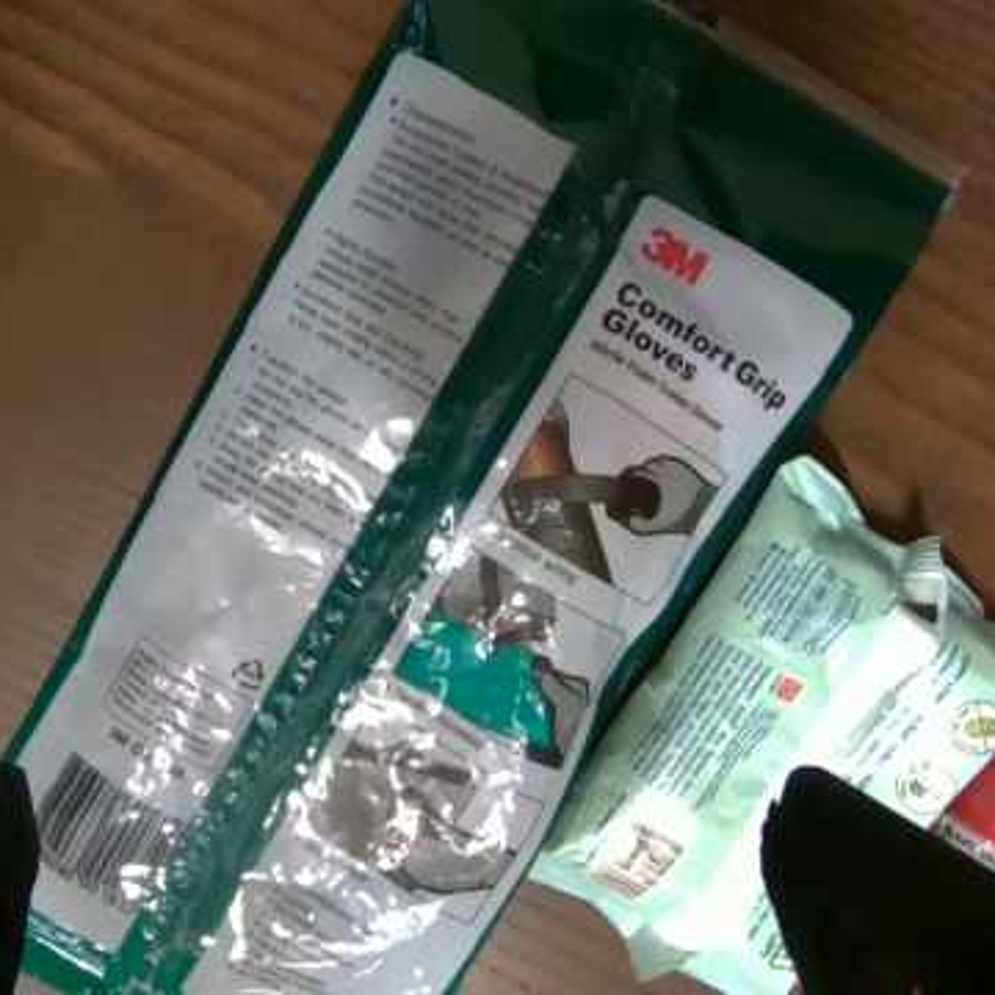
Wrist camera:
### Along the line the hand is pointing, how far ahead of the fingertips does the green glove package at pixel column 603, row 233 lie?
About 0.146 metres

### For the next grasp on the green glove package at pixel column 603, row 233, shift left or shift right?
Right

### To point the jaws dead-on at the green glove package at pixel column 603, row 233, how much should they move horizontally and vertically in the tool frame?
0.050 metres to the right; 0.035 metres up

